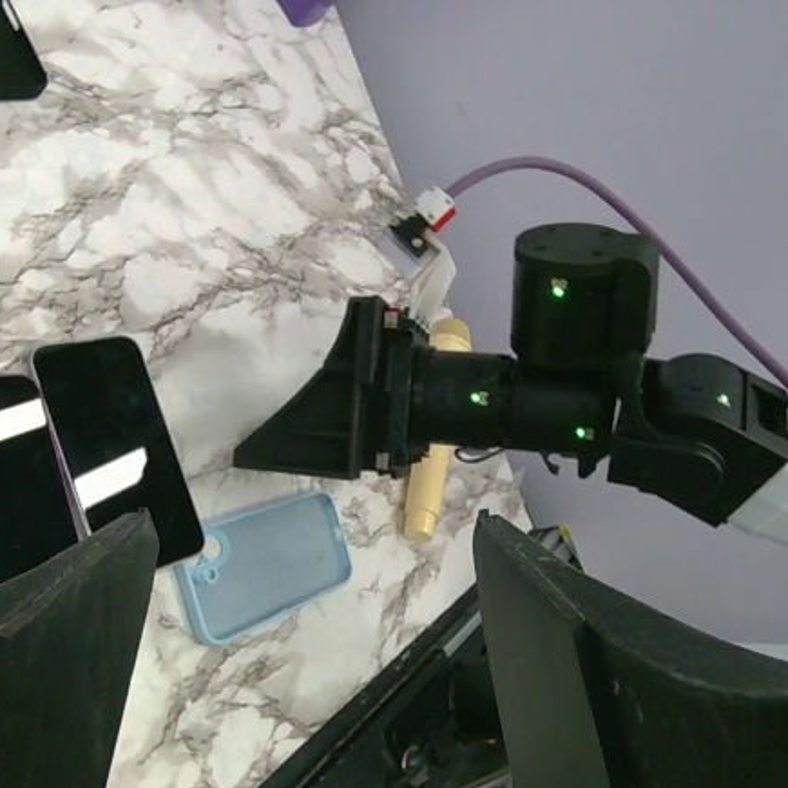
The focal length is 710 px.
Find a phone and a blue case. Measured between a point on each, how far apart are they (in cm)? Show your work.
Phone: at (118, 453), depth ≈ 43.0 cm
Blue case: at (279, 557), depth ≈ 51.5 cm
Difference in the image plane ≈ 11.8 cm
Depth difference = 51.5 - 43.0 = 8.5 cm
Distance = √(difference in the image plane² + depth difference²) = √(11.8² + 8.5²) = 14.5 cm
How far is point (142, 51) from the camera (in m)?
0.540
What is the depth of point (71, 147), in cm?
47.0
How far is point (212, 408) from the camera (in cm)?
50.5
